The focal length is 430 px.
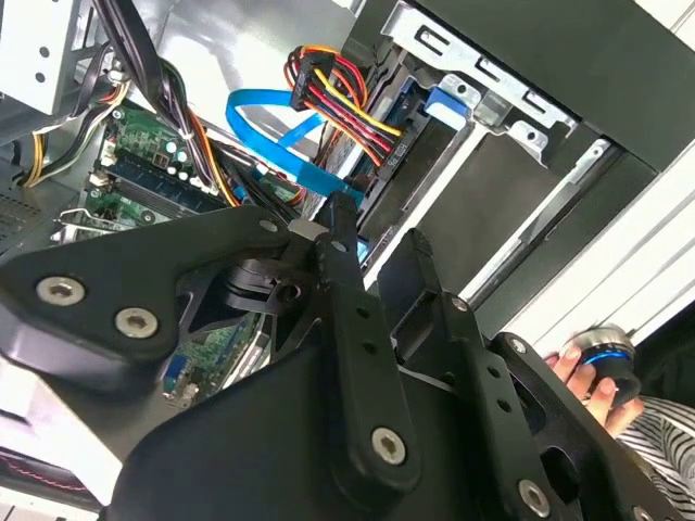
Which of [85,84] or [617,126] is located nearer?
[617,126]

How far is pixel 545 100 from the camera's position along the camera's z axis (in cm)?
15.7

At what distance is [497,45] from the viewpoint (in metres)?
0.143

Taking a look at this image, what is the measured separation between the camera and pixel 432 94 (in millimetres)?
168

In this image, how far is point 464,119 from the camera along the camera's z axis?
0.168 m

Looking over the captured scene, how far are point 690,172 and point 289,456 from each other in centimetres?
41.6

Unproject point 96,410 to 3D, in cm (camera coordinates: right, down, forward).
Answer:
(-3.8, 2.4, 6.5)

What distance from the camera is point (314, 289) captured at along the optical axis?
10.9 cm

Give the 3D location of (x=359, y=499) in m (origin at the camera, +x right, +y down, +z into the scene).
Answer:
(0.002, 0.035, 0.062)

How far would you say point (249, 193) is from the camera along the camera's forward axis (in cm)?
28.7

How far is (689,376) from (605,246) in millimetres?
447

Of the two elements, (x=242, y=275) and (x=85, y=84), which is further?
(x=85, y=84)

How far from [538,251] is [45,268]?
0.177 metres

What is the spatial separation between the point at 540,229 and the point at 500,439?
0.433 feet

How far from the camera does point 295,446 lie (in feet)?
0.219

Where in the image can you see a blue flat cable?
[252,138]

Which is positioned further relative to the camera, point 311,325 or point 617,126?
point 617,126

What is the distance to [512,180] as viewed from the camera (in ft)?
0.778
